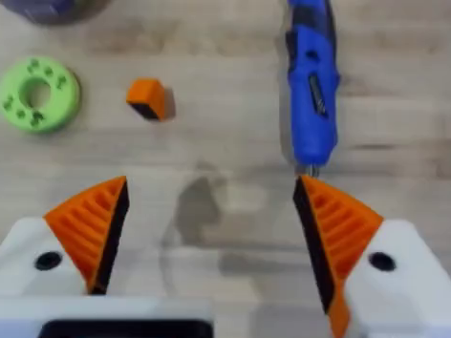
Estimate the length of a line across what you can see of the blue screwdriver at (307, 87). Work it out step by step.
True size ≈ 5.1 cm
Edges: (290, 88), (338, 86)
Size in the image = √((338 - 290)² + (88 - 86)²) = 48 px
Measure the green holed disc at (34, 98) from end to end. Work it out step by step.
True size ≈ 8.7 cm
Edges: (11, 123), (66, 67)
Size in the image = √((66 - 11)² + (123 - 67)²) = 78 px
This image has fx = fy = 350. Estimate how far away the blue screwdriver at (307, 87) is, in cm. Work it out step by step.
Distance = focal length × true size / size in the image = 350 × 5.1 / 48 = 37.2 cm
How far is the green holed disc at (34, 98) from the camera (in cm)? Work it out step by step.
Distance = focal length × true size / size in the image = 350 × 8.7 / 78 = 39.0 cm
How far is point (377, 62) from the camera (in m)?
0.40
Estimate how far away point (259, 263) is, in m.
0.39
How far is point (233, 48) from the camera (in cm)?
41.0
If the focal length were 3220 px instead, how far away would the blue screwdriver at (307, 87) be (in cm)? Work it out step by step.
Distance = focal length × true size / size in the image = 3220 × 5.1 / 48 = 342.1 cm
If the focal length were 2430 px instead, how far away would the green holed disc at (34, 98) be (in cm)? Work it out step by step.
Distance = focal length × true size / size in the image = 2430 × 8.7 / 78 = 271.0 cm
